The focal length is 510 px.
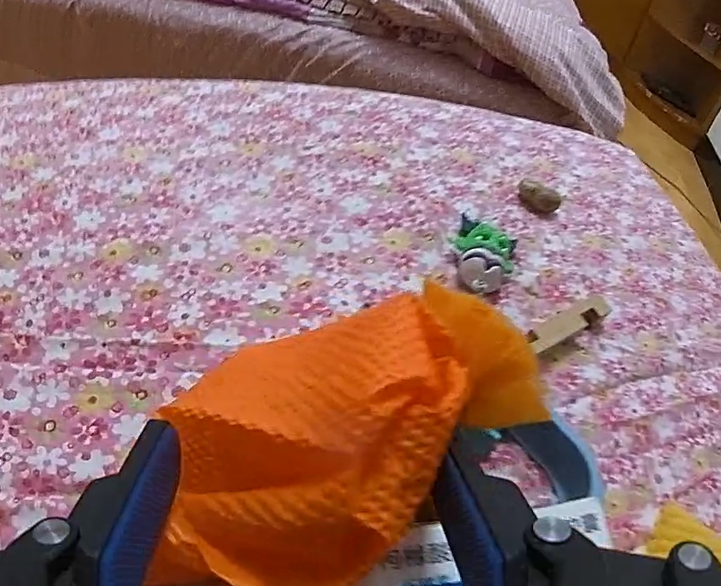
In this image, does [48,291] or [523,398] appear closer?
[523,398]

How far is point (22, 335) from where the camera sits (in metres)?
0.154

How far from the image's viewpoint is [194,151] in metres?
0.242

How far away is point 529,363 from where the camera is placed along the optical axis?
0.412 feet

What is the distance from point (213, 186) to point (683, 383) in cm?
24.6

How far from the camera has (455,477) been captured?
0.094 metres

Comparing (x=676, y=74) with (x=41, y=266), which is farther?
(x=676, y=74)

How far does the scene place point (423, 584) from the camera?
0.115 m

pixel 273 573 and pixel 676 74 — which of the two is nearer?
pixel 273 573

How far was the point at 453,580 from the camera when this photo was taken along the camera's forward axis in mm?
117

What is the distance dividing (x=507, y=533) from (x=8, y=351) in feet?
0.550

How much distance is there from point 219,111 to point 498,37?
47.8 centimetres

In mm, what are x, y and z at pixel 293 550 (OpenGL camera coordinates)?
(-13, -52, -94)

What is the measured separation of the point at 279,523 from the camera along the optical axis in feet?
0.300

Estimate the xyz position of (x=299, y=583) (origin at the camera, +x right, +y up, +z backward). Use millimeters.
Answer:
(-12, -62, -96)

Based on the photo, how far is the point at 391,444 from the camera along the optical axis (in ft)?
0.294

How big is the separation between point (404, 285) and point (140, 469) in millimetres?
143

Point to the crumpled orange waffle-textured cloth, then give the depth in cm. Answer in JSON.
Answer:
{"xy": [313, 457], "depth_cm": 9.1}
